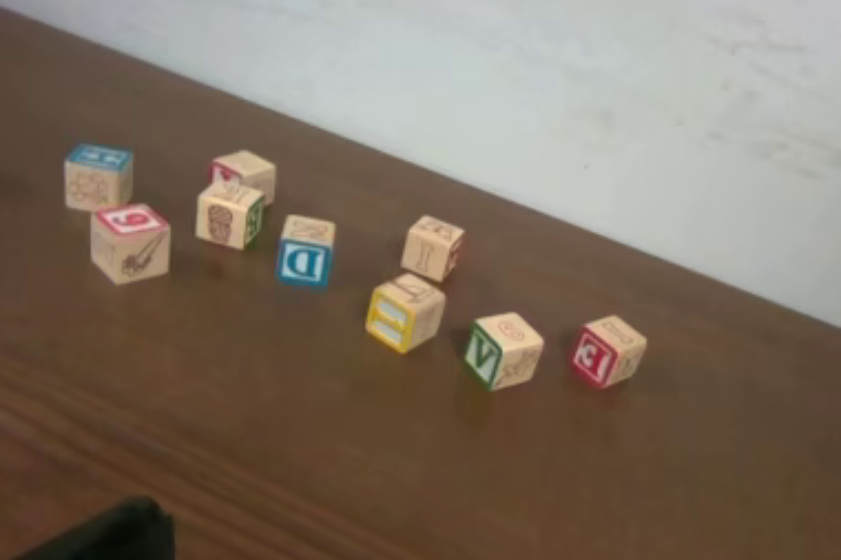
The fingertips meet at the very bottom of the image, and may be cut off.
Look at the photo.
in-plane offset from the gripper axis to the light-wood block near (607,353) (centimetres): right 5.2 and down 14.7
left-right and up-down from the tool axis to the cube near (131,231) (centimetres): left 20.7 and down 6.6
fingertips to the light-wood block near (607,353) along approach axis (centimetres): 29.6
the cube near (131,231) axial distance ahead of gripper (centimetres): 28.2
